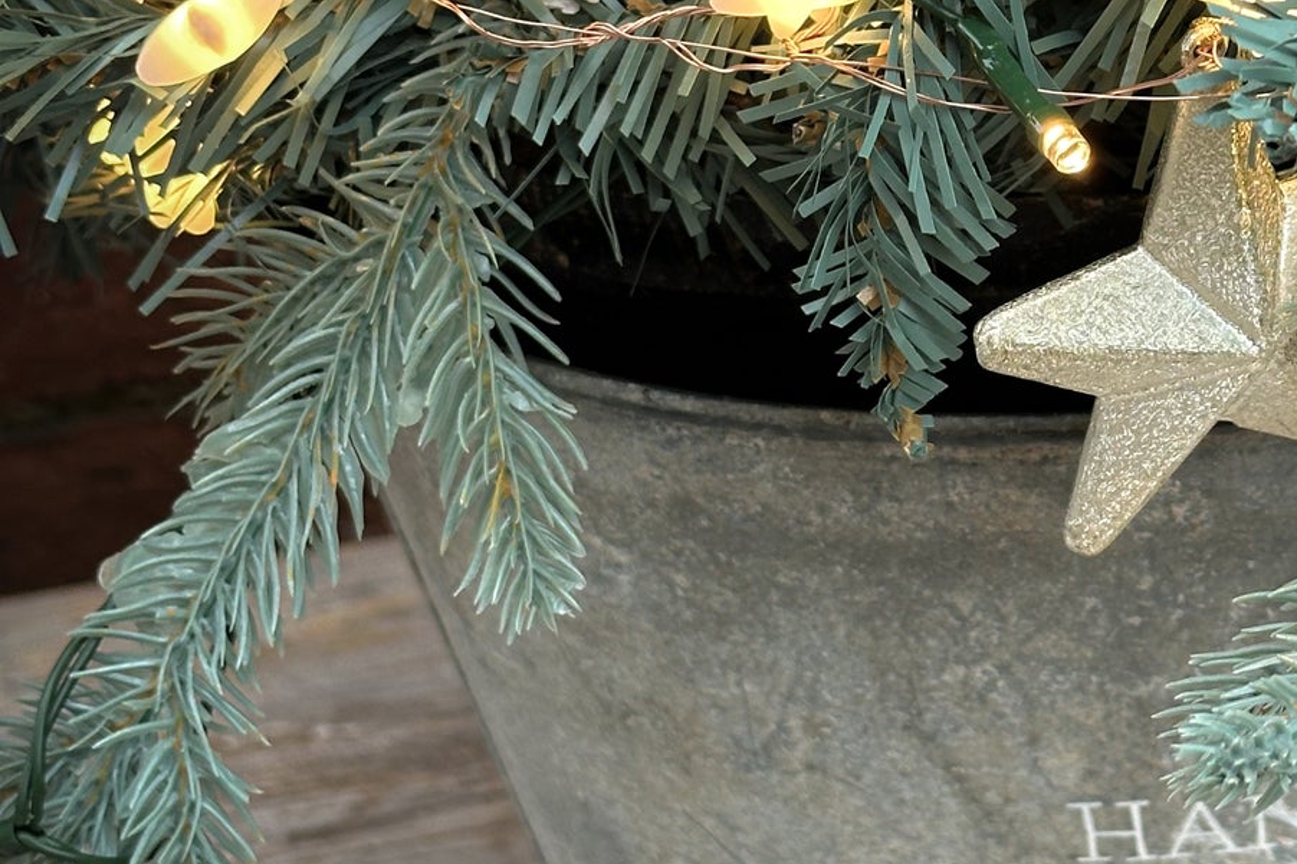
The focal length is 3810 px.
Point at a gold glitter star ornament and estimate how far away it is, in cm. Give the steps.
Pixel: (1181, 327)
Opposite edges: (1070, 544), (1270, 161)
Apparent size = √((1270 − 1070)² + (544 − 161)²) = 432 px
Real size ≈ 7.3 cm
Distance = focal length × real size / apparent size = 3810 × 7.3 / 432 = 64.4 cm
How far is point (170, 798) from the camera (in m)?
0.639
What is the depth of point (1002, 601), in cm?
71.0
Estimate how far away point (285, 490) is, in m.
0.644
